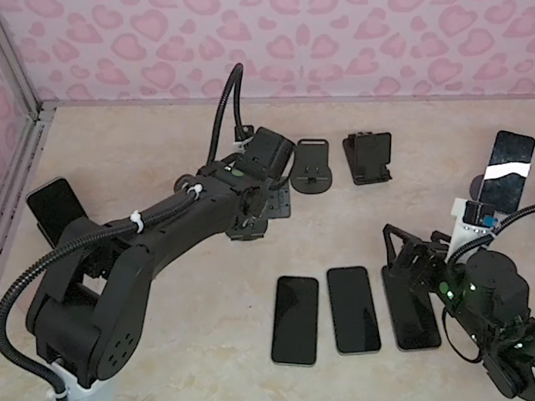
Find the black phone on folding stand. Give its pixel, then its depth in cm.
(411, 306), 102.2 cm
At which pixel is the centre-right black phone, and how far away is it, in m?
(354, 306), 0.929 m
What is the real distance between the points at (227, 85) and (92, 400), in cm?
39.9
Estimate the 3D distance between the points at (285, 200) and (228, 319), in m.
0.215
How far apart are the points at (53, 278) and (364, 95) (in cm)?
87.2
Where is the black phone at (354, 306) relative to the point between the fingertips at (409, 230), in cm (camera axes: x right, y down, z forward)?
-7.5, 13.4, 6.6
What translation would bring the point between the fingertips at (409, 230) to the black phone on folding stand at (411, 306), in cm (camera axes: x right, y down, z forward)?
4.1, 15.9, 16.0
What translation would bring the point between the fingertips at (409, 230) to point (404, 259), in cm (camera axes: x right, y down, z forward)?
-3.0, 2.5, -9.7
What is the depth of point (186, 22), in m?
1.111
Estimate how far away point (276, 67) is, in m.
1.200
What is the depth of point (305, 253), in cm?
99.3
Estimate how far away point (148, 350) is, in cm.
88.8
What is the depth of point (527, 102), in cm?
124.0
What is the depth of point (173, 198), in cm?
62.2
